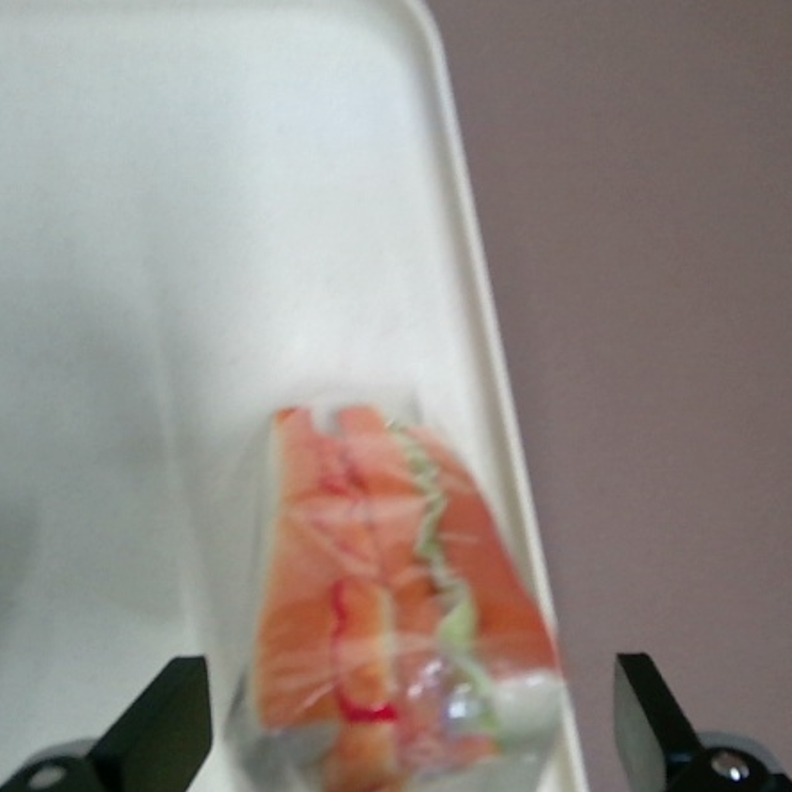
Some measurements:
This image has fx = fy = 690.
Lining up the fingers on the tray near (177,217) means moving them 69 mm to the left and 106 mm up.
The tray has a depth from the camera of 190 mm.
